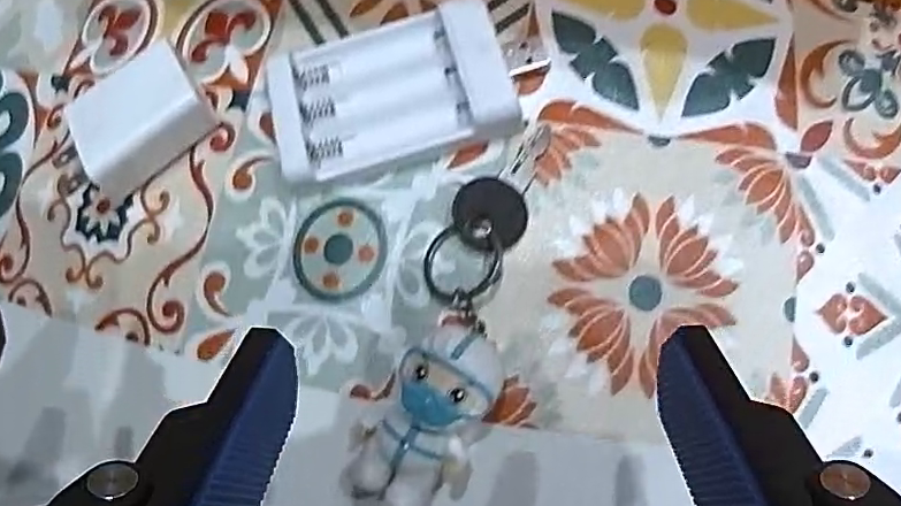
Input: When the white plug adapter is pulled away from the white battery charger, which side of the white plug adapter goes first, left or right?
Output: left
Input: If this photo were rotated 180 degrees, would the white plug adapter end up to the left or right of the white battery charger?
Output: right
